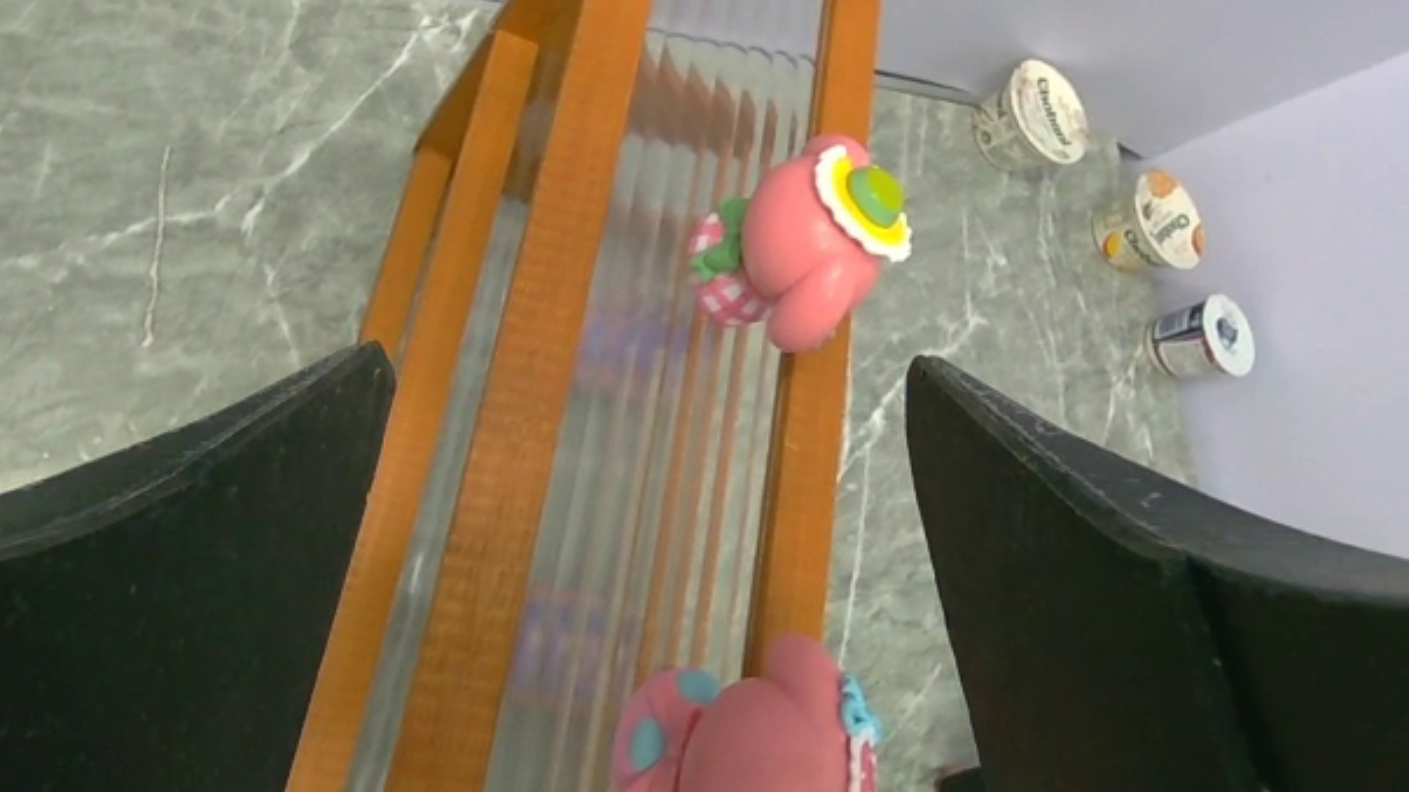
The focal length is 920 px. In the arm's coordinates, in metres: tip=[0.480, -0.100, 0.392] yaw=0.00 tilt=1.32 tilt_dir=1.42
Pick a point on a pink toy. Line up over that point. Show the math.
Pink toy: pixel (788, 255)
Going straight down, the gripper lands at: (481, 449)
Offset right in the image ≈ 0.058 m
Offset up in the image ≈ 0.046 m
Image right, in the arm's axes = (cos(yaw), sin(yaw)) = (cos(0.00), sin(0.00)) = (1.000, 0.000)
Image up, in the arm's axes = (-sin(yaw), cos(yaw)) = (0.000, 1.000)
Move = offset right × image right + offset up × image up = 0.058 × (1.000, 0.000) + 0.046 × (0.000, 1.000) = (0.058, 0.046) m
New position = tip + move = (0.480, -0.100) + (0.058, 0.046) = (0.538, -0.054) m
Length of the move = √(0.058² + 0.046²) = 0.074 m
Lined up before the move (within 0.02 m)? 0.074 ≥ 0.02, so no
